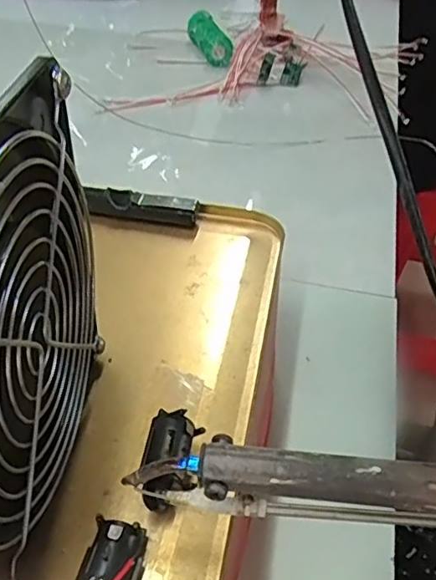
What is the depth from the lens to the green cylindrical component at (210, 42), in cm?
63.0
